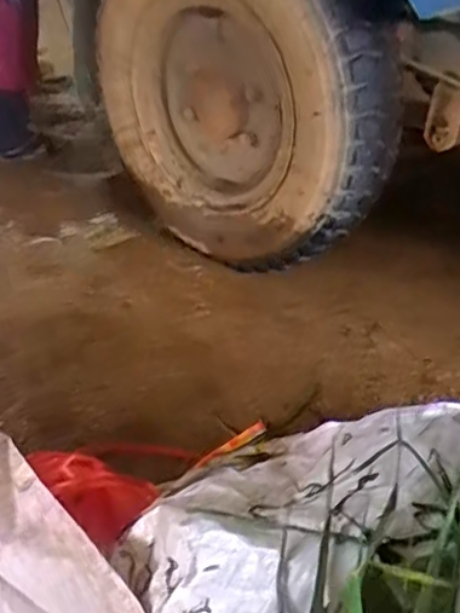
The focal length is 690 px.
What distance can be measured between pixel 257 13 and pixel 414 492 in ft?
2.950

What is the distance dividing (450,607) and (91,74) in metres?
1.361

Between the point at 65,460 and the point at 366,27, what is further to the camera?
the point at 366,27

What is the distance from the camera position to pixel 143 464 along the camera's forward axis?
105.0cm

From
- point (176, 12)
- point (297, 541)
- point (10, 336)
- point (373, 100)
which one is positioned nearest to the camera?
point (297, 541)

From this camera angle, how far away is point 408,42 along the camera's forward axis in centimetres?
123.7

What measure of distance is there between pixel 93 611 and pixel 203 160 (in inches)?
37.28

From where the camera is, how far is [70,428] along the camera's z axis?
1091 mm

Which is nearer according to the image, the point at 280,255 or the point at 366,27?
the point at 366,27

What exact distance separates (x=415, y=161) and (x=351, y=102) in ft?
1.557

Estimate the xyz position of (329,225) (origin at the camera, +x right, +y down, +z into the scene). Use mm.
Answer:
(186, -150, 1286)

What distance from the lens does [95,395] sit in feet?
3.754

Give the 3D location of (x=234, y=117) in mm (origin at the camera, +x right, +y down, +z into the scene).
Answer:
(9, -379, 1412)

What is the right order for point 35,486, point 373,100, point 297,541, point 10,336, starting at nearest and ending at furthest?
point 297,541 → point 35,486 → point 373,100 → point 10,336

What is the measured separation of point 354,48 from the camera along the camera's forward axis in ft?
3.705

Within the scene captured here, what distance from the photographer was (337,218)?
126.8 cm

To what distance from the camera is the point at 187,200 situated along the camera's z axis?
4.697 ft

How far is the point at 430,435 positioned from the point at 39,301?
33.78 inches

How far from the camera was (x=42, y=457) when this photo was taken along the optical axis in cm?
92.5

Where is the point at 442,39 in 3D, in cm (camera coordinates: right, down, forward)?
(38.6, -48.5, 126.7)

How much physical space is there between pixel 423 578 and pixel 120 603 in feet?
1.185

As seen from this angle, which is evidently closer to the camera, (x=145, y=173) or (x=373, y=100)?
(x=373, y=100)

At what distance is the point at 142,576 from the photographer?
2.495ft
